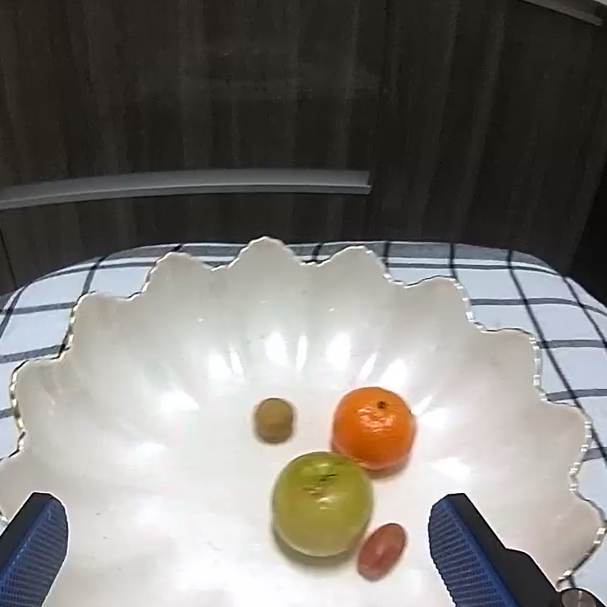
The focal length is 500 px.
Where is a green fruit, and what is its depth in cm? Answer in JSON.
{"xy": [324, 490], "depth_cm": 20.8}
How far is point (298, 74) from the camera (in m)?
0.59
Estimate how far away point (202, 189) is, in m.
0.70
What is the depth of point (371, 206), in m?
0.73
